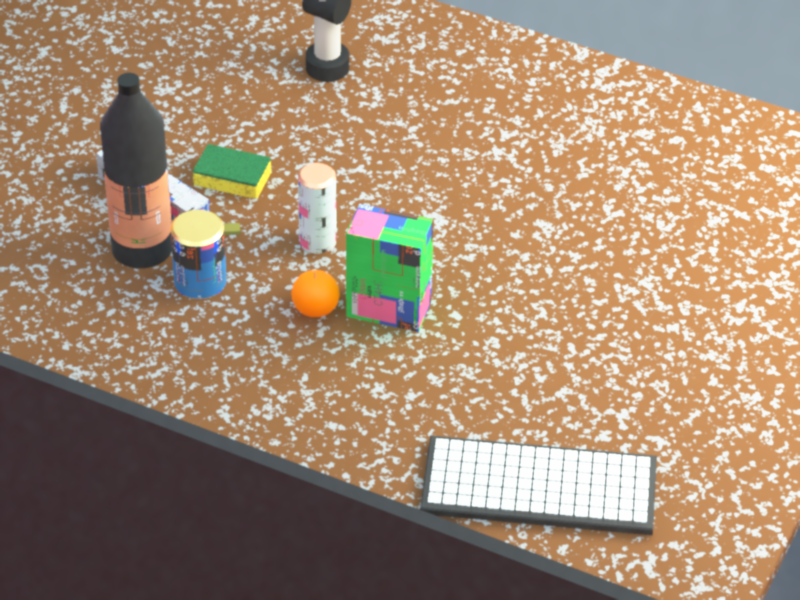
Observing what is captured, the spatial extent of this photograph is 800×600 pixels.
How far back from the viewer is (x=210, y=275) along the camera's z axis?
349.1 centimetres

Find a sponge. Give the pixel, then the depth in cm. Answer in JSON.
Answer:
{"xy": [232, 171], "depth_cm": 367.1}

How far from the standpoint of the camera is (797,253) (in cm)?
360.4

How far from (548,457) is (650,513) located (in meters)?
0.160

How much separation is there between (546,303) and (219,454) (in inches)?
27.87

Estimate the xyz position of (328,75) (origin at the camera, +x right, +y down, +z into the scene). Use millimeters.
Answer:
(-110, -346, 3853)

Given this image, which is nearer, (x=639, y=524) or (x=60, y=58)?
(x=639, y=524)

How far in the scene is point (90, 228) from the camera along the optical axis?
3.625 metres

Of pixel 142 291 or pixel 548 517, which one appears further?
pixel 142 291

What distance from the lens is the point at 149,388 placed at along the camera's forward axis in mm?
3398

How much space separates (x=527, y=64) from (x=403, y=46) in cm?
19.8

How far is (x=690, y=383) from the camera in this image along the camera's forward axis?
341.7cm

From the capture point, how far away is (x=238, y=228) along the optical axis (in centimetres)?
361.7

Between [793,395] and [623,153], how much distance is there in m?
0.536

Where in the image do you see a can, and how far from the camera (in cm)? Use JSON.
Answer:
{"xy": [317, 208], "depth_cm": 352.5}

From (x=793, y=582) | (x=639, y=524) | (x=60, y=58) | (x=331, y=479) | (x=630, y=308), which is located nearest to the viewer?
(x=331, y=479)

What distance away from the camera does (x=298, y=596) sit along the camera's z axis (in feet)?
10.177

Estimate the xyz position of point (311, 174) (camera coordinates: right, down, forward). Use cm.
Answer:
(-12.4, -17.6, 351.3)

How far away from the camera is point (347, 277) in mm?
3447
